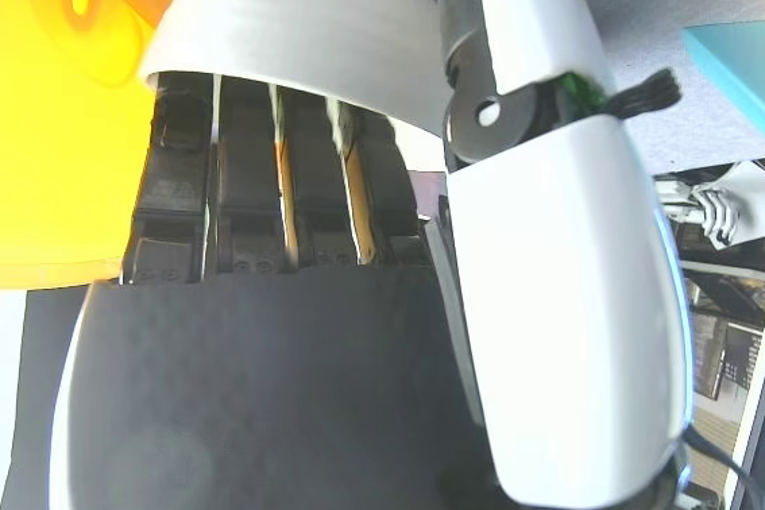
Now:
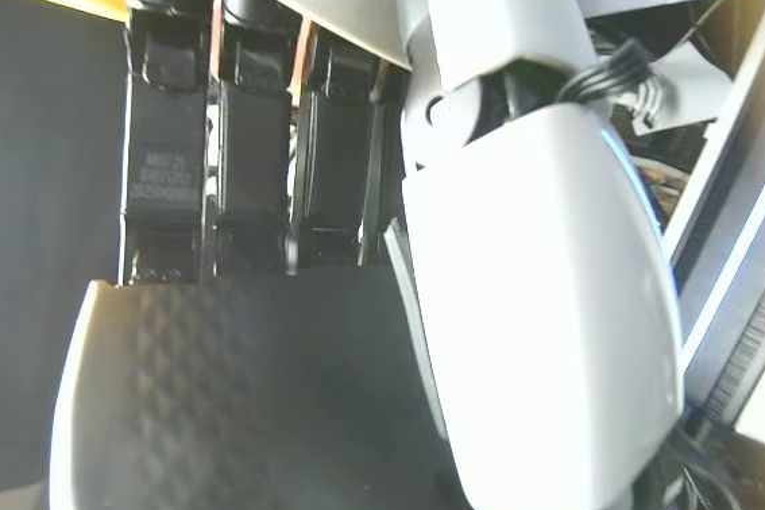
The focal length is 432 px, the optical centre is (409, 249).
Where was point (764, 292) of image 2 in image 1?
out of view
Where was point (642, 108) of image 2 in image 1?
[713, 226]
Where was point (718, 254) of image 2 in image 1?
out of view
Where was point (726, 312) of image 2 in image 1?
out of view
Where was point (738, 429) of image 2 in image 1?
out of view
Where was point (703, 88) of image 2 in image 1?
out of view
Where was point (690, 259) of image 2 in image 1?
out of view
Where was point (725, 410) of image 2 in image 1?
out of view
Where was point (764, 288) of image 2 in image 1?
out of view
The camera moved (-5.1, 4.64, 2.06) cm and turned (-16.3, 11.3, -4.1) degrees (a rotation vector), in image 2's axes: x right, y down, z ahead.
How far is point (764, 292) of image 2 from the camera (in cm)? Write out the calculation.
Match in image 1: out of view, so can't triangulate
Depth by eye ≈ 40.5 cm
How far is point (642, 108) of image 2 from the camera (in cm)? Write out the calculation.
Match in image 1: (713, 226)
Lens distortion: too large to triangulate
Depth by eye ≈ 106.9 cm
